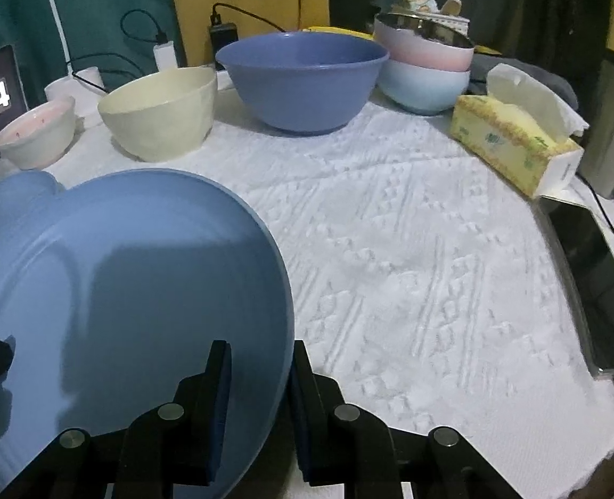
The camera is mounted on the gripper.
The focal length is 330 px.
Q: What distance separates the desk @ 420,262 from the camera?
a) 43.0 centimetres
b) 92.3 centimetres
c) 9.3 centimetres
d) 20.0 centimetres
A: d)
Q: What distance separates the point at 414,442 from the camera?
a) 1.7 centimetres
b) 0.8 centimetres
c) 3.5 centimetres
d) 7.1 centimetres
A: d)
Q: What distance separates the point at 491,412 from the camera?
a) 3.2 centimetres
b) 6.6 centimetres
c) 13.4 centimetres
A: c)
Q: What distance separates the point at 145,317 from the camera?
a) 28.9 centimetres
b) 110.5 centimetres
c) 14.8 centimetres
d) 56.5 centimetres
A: c)
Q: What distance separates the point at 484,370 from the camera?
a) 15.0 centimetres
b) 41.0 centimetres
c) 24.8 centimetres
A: a)
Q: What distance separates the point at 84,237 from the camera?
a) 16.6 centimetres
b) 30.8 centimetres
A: a)
